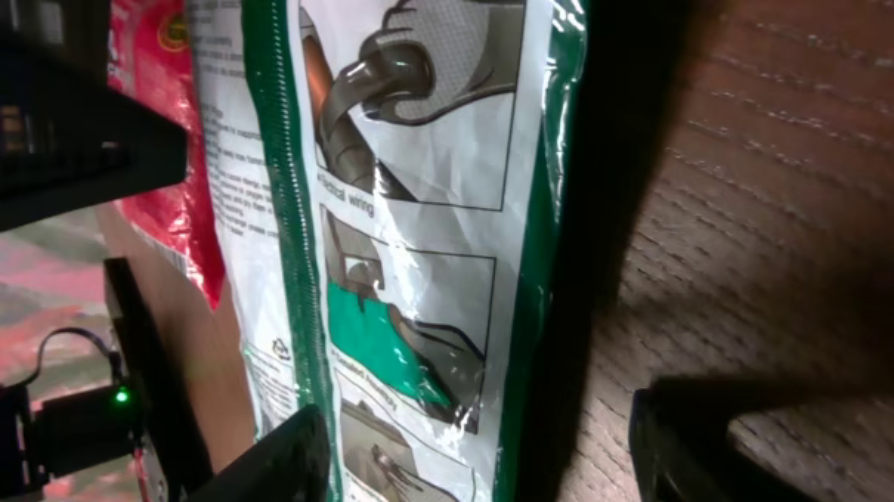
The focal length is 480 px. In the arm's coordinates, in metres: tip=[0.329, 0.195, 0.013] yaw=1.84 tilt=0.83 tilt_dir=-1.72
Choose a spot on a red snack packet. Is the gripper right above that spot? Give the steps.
Red snack packet: pixel (169, 213)
Spot straight below the gripper: (488, 429)
Error right in the image ≈ -0.204 m
Error up in the image ≈ 0.042 m
Image right, in the arm's axes = (cos(yaw), sin(yaw)) = (cos(1.84), sin(1.84)) = (-0.266, 0.964)
Image up, in the arm's axes = (-sin(yaw), cos(yaw)) = (-0.964, -0.266)
Move = error right · image right + error up · image up = -0.204 · (-0.266, 0.964) + 0.042 · (-0.964, -0.266) = (0.014, -0.208) m
New position = tip + move = (0.329, 0.195) + (0.014, -0.208) = (0.343, -0.013) m
Distance to move = √(0.014² + (-0.208)²) = 0.208 m
Lined up (within 0.02 m)? 0.208 ≥ 0.02, so no
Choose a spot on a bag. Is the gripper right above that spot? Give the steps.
Bag: pixel (386, 104)
Spot straight below the gripper: (488, 429)
Error right in the image ≈ -0.009 m
Error up in the image ≈ 0.065 m
Image right, in the arm's axes = (cos(yaw), sin(yaw)) = (cos(1.84), sin(1.84)) = (-0.266, 0.964)
Image up, in the arm's axes = (-sin(yaw), cos(yaw)) = (-0.964, -0.266)
Move = error right · image right + error up · image up = -0.009 · (-0.266, 0.964) + 0.065 · (-0.964, -0.266) = (-0.060, -0.026) m
New position = tip + move = (0.329, 0.195) + (-0.060, -0.026) = (0.269, 0.169) m
Distance to move = √((-0.060)² + (-0.026)²) = 0.065 m
Lined up (within 0.02 m)? 0.065 ≥ 0.02, so no
